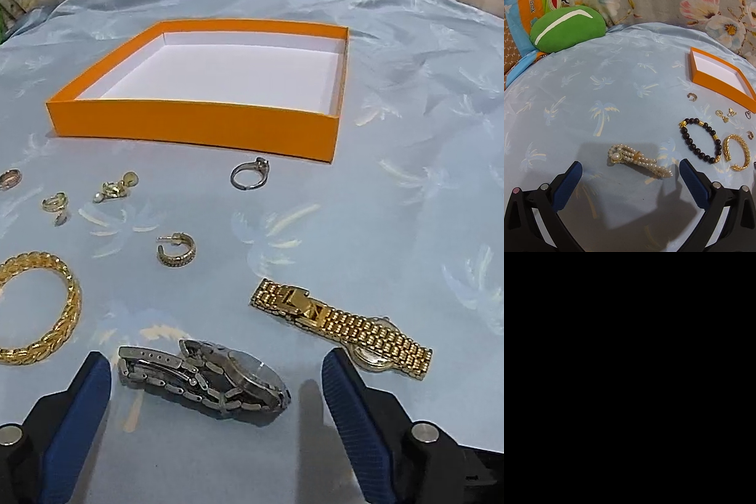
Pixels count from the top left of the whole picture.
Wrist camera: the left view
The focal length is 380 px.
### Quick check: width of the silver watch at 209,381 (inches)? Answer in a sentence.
To grasp the silver watch at 209,381, the gripper must open about 0.9 inches.

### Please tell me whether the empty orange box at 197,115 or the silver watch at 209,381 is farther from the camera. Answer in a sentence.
Looking at the empty orange box at 197,115 and the silver watch at 209,381, the one further back is the empty orange box.

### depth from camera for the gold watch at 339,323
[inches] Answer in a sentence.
The camera is separated from the gold watch at 339,323 by 5.6 inches.

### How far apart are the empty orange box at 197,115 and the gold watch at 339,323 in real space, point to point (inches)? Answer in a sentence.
Between the empty orange box at 197,115 and the gold watch at 339,323, the distance is 5.9 inches.

